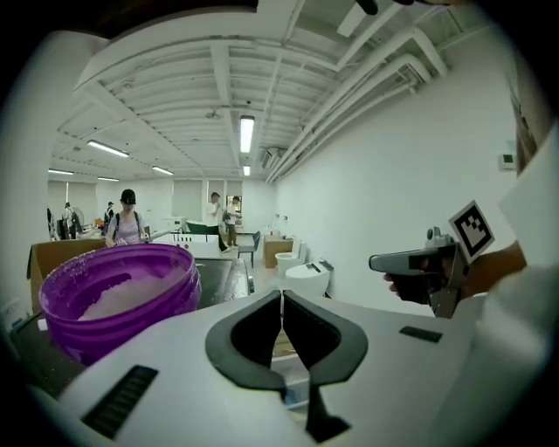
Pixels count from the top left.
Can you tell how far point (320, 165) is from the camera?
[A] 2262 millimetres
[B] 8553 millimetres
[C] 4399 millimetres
A

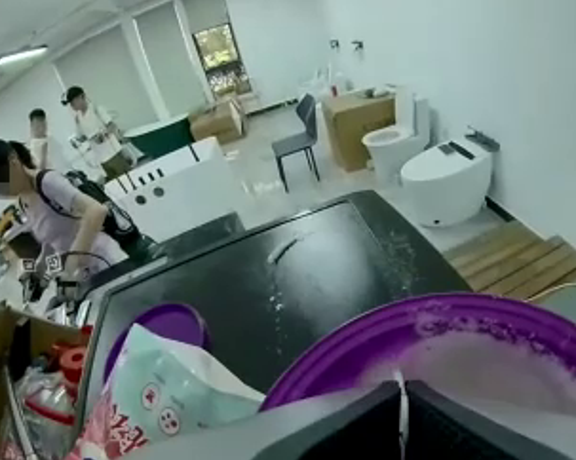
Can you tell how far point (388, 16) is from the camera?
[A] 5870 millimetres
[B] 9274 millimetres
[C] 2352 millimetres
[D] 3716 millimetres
C

